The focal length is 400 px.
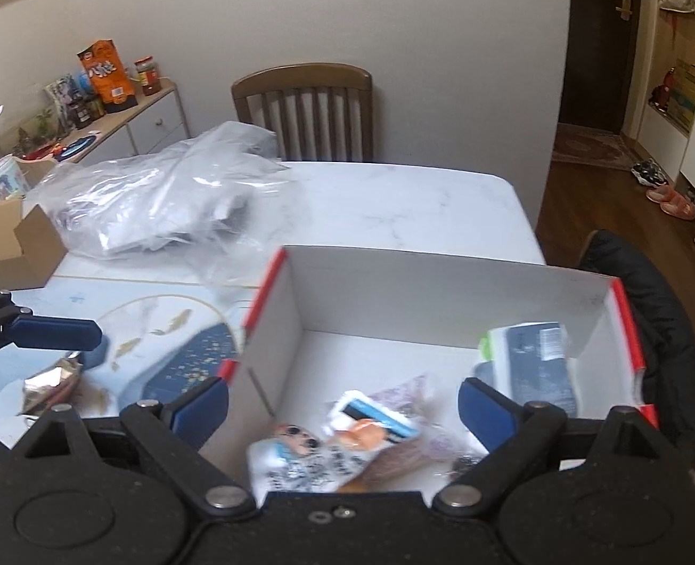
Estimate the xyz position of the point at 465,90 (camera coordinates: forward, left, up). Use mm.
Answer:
(1086, -364, 594)

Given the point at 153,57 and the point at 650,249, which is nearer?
the point at 153,57

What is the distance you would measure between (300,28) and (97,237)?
91.0 cm

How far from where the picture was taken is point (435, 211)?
1.722 feet

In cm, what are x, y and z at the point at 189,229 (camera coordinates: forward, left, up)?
(43.1, 18.3, 6.1)

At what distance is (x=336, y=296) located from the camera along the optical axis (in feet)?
1.145

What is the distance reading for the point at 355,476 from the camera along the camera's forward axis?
230 millimetres

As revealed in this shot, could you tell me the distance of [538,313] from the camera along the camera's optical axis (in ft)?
1.012

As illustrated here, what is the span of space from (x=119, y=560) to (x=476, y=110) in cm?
130.9

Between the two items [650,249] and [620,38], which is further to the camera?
[620,38]

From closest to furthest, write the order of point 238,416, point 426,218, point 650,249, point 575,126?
point 238,416
point 426,218
point 650,249
point 575,126

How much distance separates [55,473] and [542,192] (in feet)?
4.863

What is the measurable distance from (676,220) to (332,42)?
2.047m

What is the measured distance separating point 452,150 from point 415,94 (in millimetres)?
230

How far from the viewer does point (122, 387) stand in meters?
0.358

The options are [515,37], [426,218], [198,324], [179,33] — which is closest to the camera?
[198,324]

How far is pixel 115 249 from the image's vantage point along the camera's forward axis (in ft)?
1.610

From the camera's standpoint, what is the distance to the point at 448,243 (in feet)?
1.557

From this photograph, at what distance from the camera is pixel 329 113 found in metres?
1.192

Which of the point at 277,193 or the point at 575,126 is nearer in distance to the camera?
the point at 277,193

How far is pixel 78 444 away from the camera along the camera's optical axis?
0.064 metres

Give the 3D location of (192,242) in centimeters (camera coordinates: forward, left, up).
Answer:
(47.9, 19.8, 5.1)

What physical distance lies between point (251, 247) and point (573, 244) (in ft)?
5.194
